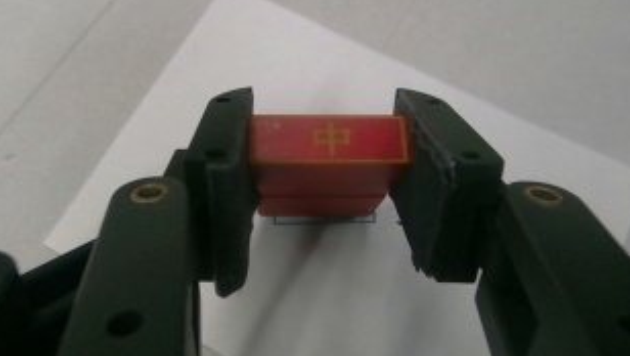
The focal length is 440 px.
Prompt: Distance from camera to the red stamp block at pixel x=330, y=158: does it exceed 5 centimetres? Return a boolean.
Response: true

Prompt: Does the point at x=397, y=15 fall at a range of less than 11 centimetres from the camera? Return a boolean.
Response: false

Prompt: Ranking the point at x=397, y=156 and the point at x=336, y=82 by distance from the camera, which comes out farther?
Response: the point at x=336, y=82

Prompt: Estimate how far from the lens the point at x=39, y=168 is.
Response: about 13.2 centimetres

Prompt: In this picture, how far from the camera is the point at x=268, y=27?
Response: about 14.9 centimetres

Prompt: The point at x=567, y=156 is how far from the camera?
Response: about 14.0 centimetres

